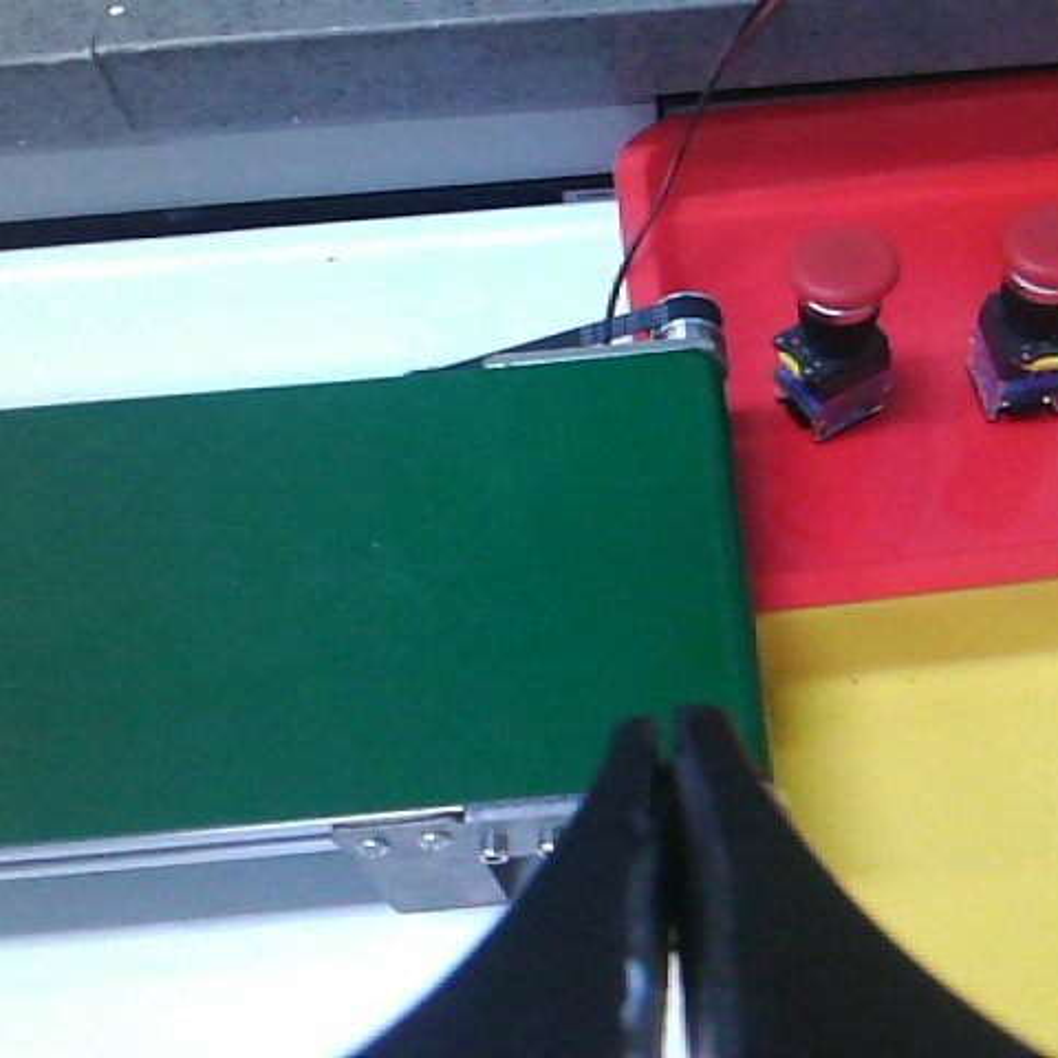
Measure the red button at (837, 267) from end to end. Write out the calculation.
True size ~ 3.5 cm
Edge pixels: (790, 267), (898, 267)
Apparent size = 898 - 790 = 108 px
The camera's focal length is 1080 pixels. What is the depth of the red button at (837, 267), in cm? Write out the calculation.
Depth = focal length * true size / apparent size = 1080 * 3.5 / 108 = 35.0 cm
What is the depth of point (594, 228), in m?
0.49
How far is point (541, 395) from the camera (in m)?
0.34
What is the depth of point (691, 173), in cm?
48.9
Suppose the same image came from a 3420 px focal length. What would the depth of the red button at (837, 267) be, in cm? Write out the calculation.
Depth = focal length * true size / apparent size = 3420 * 3.5 / 108 = 110.8 cm
